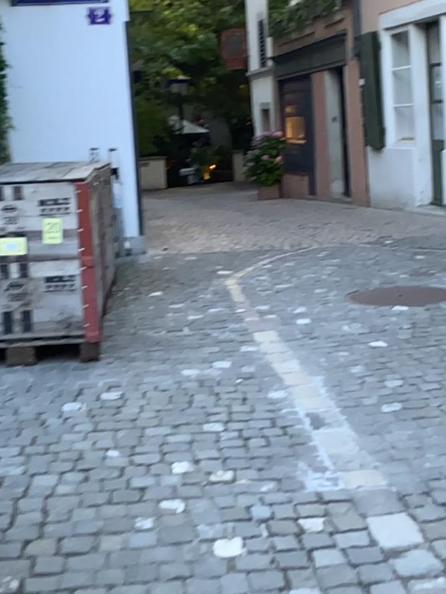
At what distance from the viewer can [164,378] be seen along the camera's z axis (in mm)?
4754

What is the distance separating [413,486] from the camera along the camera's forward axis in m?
3.33

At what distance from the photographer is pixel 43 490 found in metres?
3.45

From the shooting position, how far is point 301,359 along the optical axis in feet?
16.4

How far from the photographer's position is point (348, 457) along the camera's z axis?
3.63m

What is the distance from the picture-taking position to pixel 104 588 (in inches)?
108

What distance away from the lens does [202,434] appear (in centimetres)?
394
